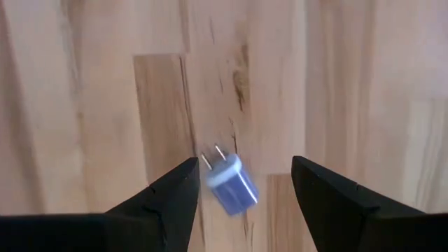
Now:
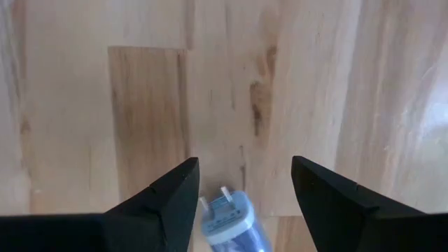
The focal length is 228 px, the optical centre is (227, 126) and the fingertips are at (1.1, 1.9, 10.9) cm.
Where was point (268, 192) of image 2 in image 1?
[255, 155]
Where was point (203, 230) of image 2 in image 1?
[205, 179]
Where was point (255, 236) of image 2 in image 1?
[243, 180]
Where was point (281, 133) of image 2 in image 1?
[259, 107]
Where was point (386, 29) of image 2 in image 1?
[327, 22]
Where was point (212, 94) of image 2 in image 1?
[206, 83]
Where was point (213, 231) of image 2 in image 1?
[211, 177]
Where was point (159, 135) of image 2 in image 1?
[171, 117]
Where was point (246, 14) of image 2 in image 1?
[224, 24]
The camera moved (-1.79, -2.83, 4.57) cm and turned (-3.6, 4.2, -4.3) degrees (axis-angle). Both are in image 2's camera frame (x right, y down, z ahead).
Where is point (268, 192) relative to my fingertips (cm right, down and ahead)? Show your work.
Match in image 1: (255, 155)
Lens distortion: small
With the camera's turn undone = (255, 155) rotated by (3.6, -4.2, 4.3) degrees = (236, 142)
Shift in y = 142 − 192 = -50 px
Pixels from centre = 142 − 126 = 16 px
Depth = (focal length × move down − pixels from centre × move ahead) / shift = (228 × (-2.83) − 16 × 4.57) / (-50) = (-645.24 − 73.12) / (-50) = -718.36 / (-50) = 14.4 cm
Right of the camera = (x − centre x) × depth / focal length = (268 − 227) × 14.4 / 228 = 2.6 cm
Down from the camera = (y − centre y) × depth / focal length = (192 − 126) × 14.4 / 228 = 4.2 cm
Offset = (right, down, depth) − fingertips = (2.6, 4.2, 14.4) − (1.1, 1.9, 10.9) = (1.5, 2.3, 3.5) cm
Would the fingertips close on that exact spot? no
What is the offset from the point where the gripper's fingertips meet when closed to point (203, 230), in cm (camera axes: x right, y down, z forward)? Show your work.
Match in image 1: (205, 179)
Lens distortion: small
With the camera's turn undone = (205, 179) rotated by (3.6, -4.2, 4.3) degrees = (185, 162)
Shift in y = 162 − 230 = -68 px
Pixels from centre = 162 − 126 = 36 px
Depth = (focal length × move down − pixels from centre × move ahead) / shift = (228 × (-2.83) − 36 × 4.57) / (-68) = (-645.24 − 164.52) / (-68) = -809.76 / (-68) = 11.9 cm
Right of the camera = (x − centre x) × depth / focal length = (203 − 227) × 11.9 / 228 = -1.3 cm
Down from the camera = (y − centre y) × depth / focal length = (230 − 126) × 11.9 / 228 = 5.4 cm
Offset = (right, down, depth) − fingertips = (-1.3, 5.4, 11.9) − (1.1, 1.9, 10.9) = (-2.4, 3.5, 1.0) cm
Would the fingertips close on that exact spot? no
